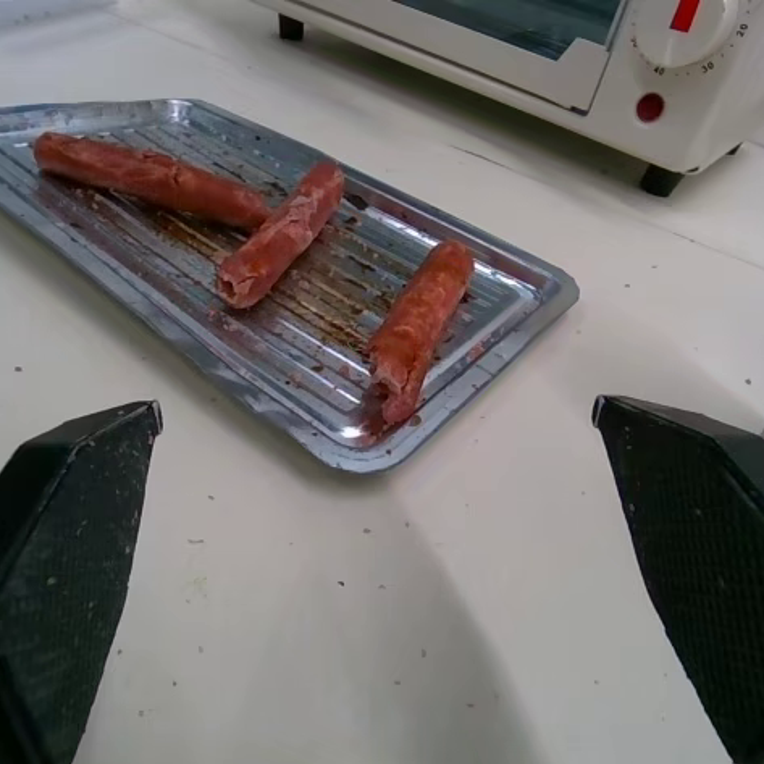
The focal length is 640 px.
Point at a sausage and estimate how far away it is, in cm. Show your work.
Location: (414, 331)
Opposite edges: (381, 324), (436, 347)
Apparent size = √((436 - 381)² + (347 - 324)²) = 60 px
Actual size ≈ 1.8 cm
Distance = focal length × actual size / apparent size = 640 × 1.8 / 60 = 19.2 cm
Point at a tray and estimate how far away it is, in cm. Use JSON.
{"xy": [507, 283], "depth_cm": 25.0}
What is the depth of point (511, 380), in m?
0.21
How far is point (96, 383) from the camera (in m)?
0.18
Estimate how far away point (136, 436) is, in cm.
9.2
